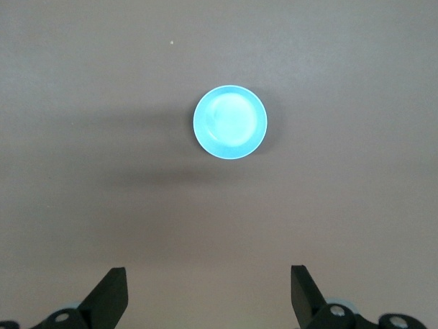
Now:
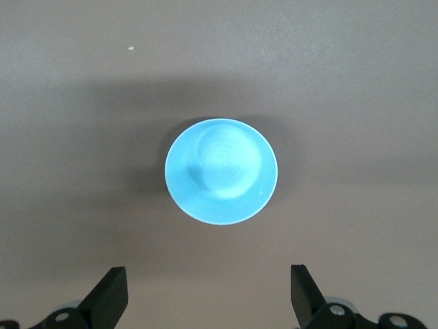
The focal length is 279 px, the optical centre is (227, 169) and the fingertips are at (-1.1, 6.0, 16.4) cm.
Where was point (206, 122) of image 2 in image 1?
[221, 89]
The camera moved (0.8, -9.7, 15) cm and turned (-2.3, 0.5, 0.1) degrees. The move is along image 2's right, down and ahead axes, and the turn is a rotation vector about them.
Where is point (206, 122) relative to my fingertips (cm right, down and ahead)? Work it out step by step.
Match in image 1: (221, 89)
Lens distortion: small
Without the rotation = (221, 89) rotated by (2.3, -0.5, -0.1) degrees = (218, 77)
Shift in y = 77 - 122 = -45 px
Pixels from centre = 77 - 169 = -92 px
Depth = (focal length × move down - pixels from centre × move ahead) / shift = (279 × (-9.7) - (-92) × 15) / (-45) = (-2706.3 - (-1380)) / (-45) = -1326.3 / (-45) = 29.5 cm
Right of the camera = (x - centre x) × depth / focal length = (206 - 227) × 29.5 / 279 = -2.2 cm
Down from the camera = (y - centre y) × depth / focal length = (122 - 169) × 29.5 / 279 = -5.0 cm
From the fingertips = (right, down, depth) - fingertips = (-2.2, -5.0, 29.5) - (-1.1, 6.0, 16.4) = (-1.1, -11.0, 13.1) cm
Between the fingers? no
